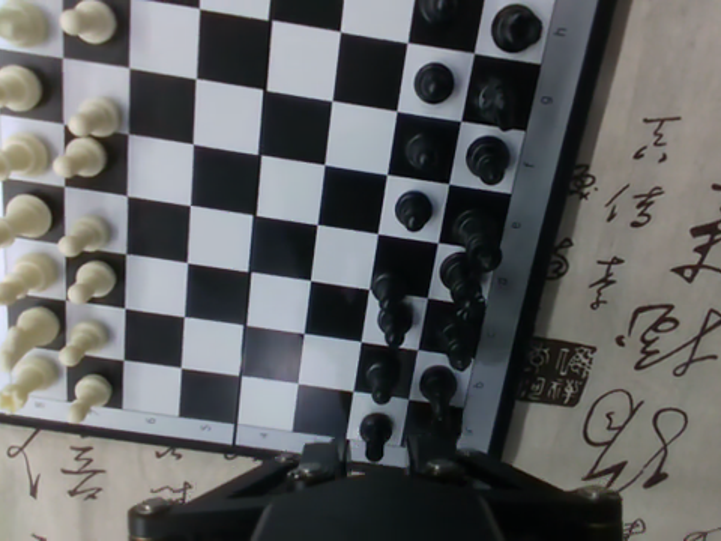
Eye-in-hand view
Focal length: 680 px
Q: the depth at the chessboard at column 277, row 227 (inches)? Just the number.
A: 9.8
Q: So how far away from us is the cloth at column 714, row 299 in this picture (inches)? Just the number.
A: 10.4
Q: what is distance between the cloth at column 714, row 299 and the chessboard at column 277, row 227
Give it in inches. Just the number.
A: 6.8
Q: Find the depth of the surface at column 165, row 92. Give it in inches. Just the number.
A: 9.2
Q: Quick one: depth of the surface at column 427, row 328 (inches)? Just the number.
A: 10.2
